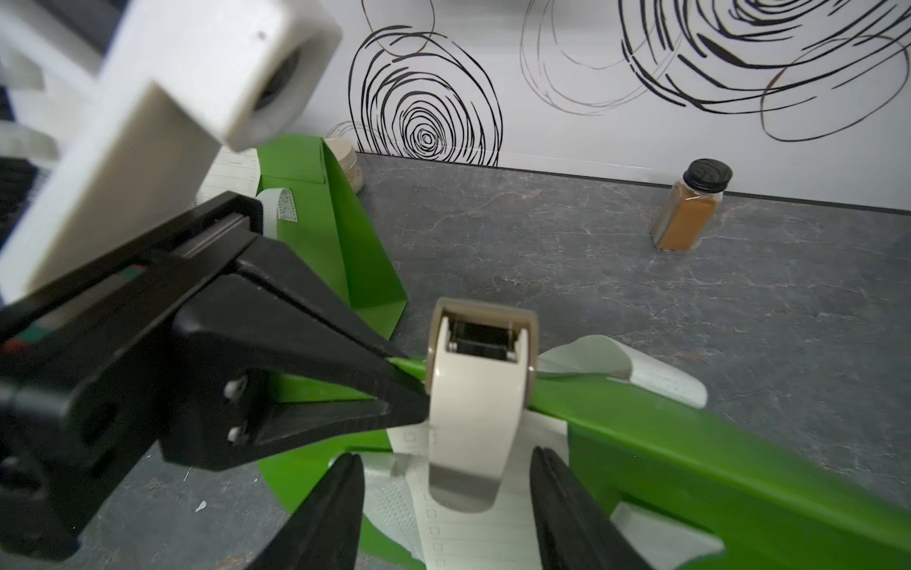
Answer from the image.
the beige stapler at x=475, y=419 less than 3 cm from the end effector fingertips Yes.
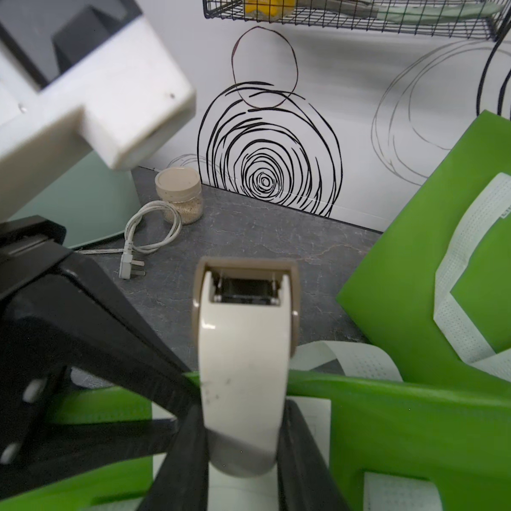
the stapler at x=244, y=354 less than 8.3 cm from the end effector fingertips Yes.
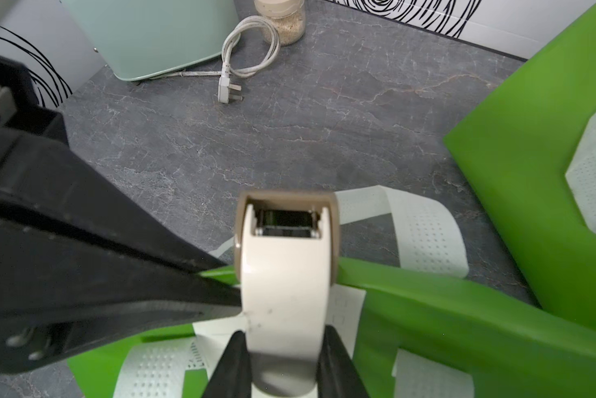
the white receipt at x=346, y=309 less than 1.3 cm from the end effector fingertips No.
